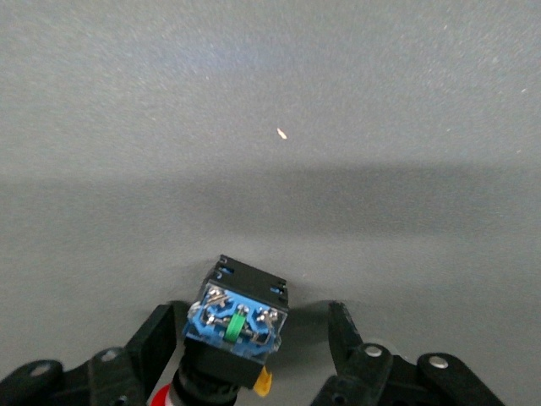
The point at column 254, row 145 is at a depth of 14 centimeters.
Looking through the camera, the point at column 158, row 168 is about 14 centimeters away.
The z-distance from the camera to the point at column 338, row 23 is 13 centimeters.
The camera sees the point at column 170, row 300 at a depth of 15 centimeters.
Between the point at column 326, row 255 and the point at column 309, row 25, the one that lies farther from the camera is the point at column 326, row 255.
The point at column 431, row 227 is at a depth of 14 centimeters.
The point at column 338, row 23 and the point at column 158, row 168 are 9 centimeters apart.
